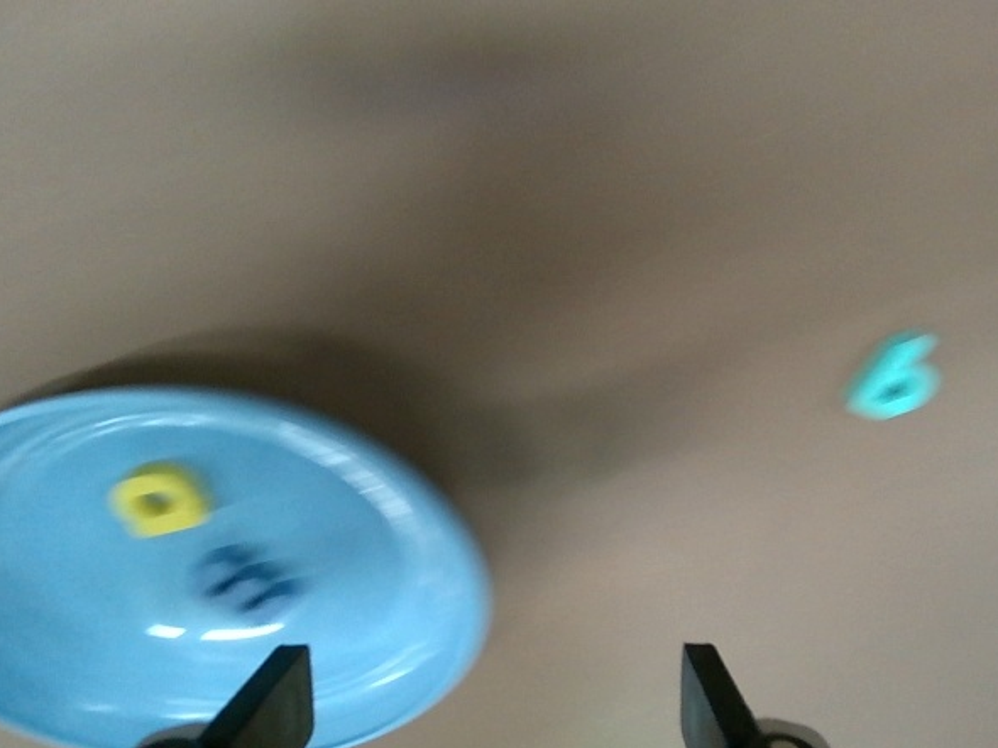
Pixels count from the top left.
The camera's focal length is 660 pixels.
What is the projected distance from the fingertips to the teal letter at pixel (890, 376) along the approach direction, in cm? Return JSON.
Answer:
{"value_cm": 8.0}
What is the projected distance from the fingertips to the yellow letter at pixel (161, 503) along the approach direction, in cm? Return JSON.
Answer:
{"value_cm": 6.6}
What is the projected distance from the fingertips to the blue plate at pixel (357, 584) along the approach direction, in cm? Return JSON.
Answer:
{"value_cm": 9.6}
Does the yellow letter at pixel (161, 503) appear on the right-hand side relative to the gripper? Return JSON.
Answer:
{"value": false}
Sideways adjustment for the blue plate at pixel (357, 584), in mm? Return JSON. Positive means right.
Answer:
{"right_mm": -63}
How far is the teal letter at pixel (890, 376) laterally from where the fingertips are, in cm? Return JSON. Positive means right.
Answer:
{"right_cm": 13.8}
